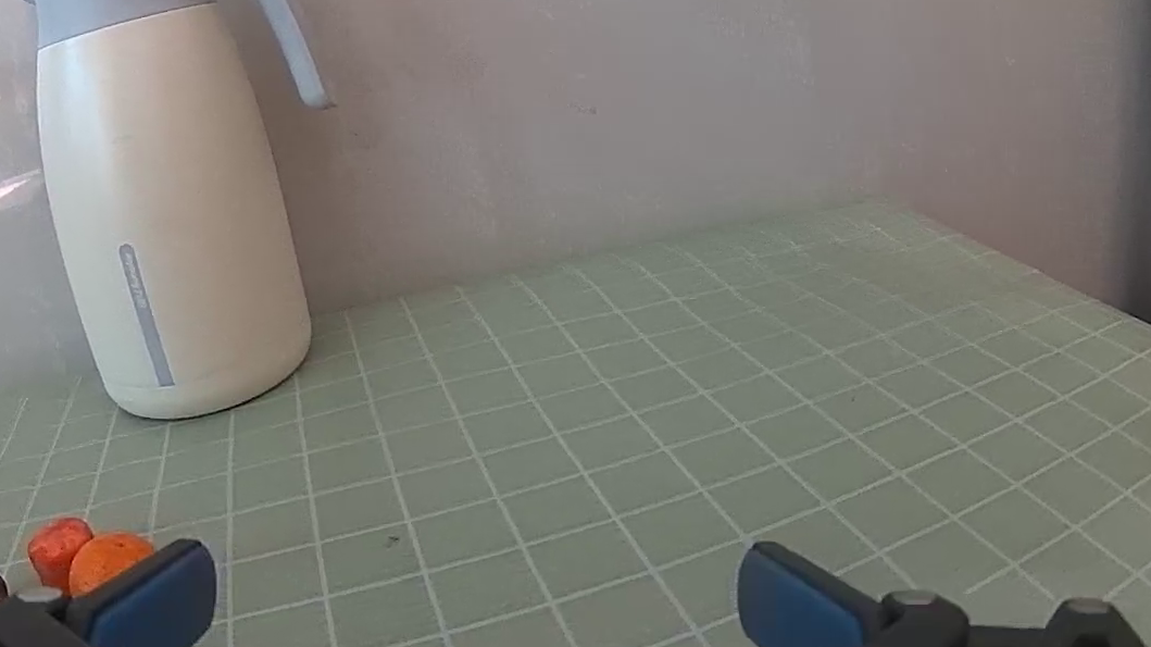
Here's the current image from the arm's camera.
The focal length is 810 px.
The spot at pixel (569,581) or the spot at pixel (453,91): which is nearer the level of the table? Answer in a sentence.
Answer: The one that's lower is the spot at pixel (569,581).
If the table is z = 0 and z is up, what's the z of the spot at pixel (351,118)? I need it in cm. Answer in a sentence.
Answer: Relative to the table, the height of the spot at pixel (351,118) is 11.8 cm.
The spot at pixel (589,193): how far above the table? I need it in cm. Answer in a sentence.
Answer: Measured up from the table, the spot at pixel (589,193) is at 3.6 cm.
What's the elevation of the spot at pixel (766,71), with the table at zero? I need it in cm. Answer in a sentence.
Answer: Measured up from the table, the spot at pixel (766,71) is at 10.8 cm.
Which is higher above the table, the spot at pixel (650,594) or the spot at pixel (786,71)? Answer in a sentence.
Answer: The one that's higher is the spot at pixel (786,71).
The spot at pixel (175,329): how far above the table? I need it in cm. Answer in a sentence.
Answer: Relative to the table, the height of the spot at pixel (175,329) is 5.3 cm.
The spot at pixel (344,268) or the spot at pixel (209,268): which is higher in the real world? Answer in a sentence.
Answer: Of the spot at pixel (344,268) and the spot at pixel (209,268), the spot at pixel (209,268) is higher.
